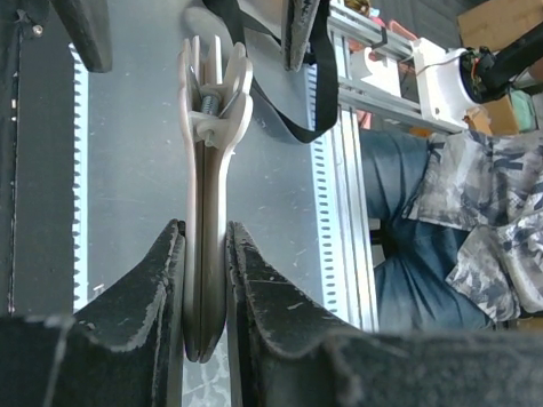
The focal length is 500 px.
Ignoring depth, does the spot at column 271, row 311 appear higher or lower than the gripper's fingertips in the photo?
Lower
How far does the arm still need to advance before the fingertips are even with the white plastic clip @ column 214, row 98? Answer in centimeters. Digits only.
4
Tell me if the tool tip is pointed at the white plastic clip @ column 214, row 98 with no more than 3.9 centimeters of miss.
Yes
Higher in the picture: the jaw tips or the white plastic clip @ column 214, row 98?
The white plastic clip @ column 214, row 98
